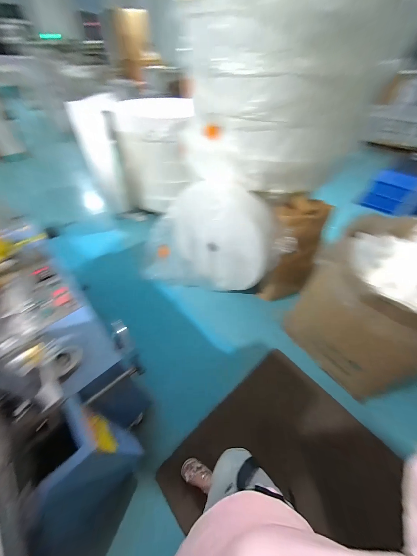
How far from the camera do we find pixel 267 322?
1730 millimetres

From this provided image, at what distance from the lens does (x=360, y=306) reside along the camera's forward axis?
1.15 metres

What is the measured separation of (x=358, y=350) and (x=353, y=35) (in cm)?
166.0

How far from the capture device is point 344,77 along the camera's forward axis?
3.684ft

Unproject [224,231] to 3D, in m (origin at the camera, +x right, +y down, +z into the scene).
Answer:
(0.123, -0.366, 1.597)

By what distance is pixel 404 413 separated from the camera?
1.07 m

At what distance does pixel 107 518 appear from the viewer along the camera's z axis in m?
0.85

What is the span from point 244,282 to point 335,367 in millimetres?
849

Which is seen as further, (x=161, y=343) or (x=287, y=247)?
(x=161, y=343)

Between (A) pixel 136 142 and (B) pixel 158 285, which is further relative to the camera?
(A) pixel 136 142

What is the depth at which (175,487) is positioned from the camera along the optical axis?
1015 mm

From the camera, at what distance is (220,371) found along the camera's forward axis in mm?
1732

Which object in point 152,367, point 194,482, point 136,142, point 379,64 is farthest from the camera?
point 136,142

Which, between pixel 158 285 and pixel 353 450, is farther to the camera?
pixel 158 285

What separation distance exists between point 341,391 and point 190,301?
1.26 meters

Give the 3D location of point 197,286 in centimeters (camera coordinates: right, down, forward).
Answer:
(-9.4, 7.1, 178.4)

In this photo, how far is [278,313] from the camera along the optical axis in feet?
5.53

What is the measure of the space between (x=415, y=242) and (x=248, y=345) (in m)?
1.30

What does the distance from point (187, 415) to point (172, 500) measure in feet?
1.98

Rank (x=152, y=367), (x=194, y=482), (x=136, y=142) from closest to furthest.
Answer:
1. (x=194, y=482)
2. (x=152, y=367)
3. (x=136, y=142)

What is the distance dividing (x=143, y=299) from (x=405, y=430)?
1.80 metres

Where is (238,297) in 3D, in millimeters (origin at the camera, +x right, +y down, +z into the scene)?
(266, 170, 1790)

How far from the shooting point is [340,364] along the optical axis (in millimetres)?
1311
